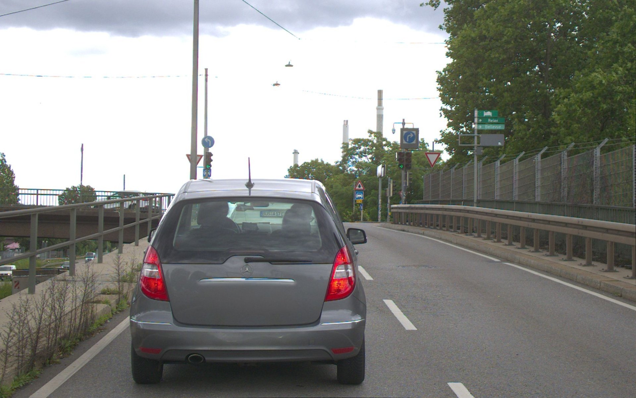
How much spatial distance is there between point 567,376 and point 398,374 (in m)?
1.36

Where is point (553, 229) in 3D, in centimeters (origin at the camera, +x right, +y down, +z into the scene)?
(469, 67, 2246)

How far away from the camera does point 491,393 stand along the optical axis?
28.0ft

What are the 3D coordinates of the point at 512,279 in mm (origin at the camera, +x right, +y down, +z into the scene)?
(3180, 1359, 18373)

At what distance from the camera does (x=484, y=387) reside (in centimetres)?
869

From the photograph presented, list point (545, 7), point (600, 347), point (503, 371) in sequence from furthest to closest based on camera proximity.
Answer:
point (545, 7) > point (600, 347) > point (503, 371)

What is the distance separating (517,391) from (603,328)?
13.2 feet

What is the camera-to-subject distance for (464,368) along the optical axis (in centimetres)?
952

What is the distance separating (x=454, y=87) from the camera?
43140 mm

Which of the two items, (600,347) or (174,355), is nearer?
(174,355)

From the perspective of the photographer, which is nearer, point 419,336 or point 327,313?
point 327,313

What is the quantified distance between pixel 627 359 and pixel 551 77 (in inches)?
1106

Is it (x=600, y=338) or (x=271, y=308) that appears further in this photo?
(x=600, y=338)

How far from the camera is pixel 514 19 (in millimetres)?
36349

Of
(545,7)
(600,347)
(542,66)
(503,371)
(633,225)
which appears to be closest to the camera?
(503,371)

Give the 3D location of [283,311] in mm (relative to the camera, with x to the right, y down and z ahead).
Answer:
(-226, 805, 7924)

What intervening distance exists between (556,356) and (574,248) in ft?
45.2

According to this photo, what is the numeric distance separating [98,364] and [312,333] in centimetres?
249

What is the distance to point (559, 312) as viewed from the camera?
44.9 ft

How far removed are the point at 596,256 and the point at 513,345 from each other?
1160cm

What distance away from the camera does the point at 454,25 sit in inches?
1712

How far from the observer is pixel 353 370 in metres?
8.14

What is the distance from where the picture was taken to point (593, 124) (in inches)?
1278
